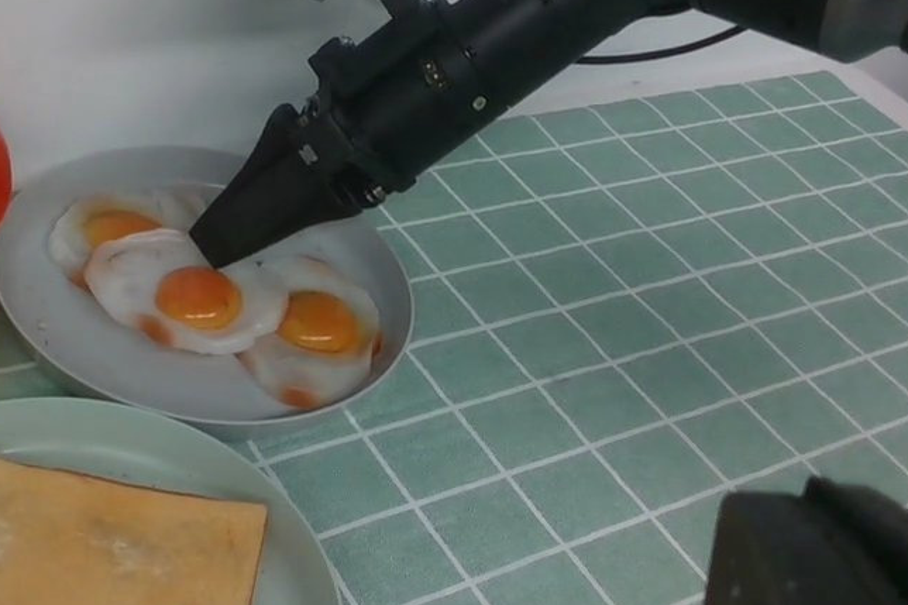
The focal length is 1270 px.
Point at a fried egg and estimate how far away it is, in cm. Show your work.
Pixel: (200, 309)
Opposite edges: (91, 252), (270, 332)
Apparent size = sqrt((270 - 91)^2 + (332 - 252)^2) = 196 px
Physical size ≈ 8.9 cm
Depth = focal length * physical size / apparent size = 1270 * 8.9 / 196 = 57.7 cm
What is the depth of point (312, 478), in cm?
52.7
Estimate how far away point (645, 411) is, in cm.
60.9
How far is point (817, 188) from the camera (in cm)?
82.5
